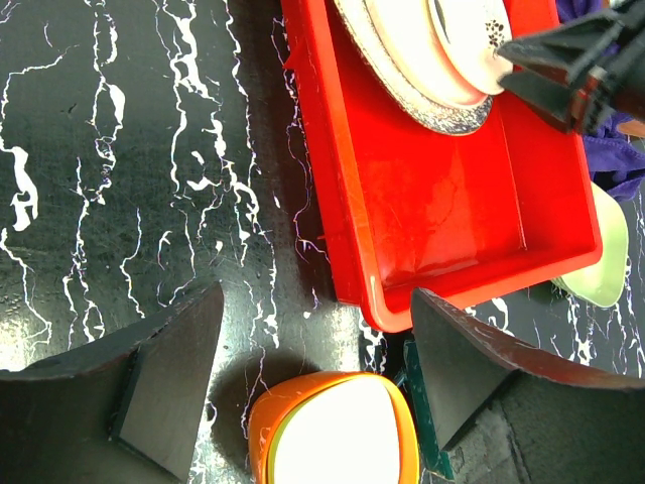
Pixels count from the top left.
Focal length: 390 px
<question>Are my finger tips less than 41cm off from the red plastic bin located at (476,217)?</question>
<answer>Yep</answer>
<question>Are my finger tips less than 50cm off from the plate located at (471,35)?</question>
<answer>Yep</answer>
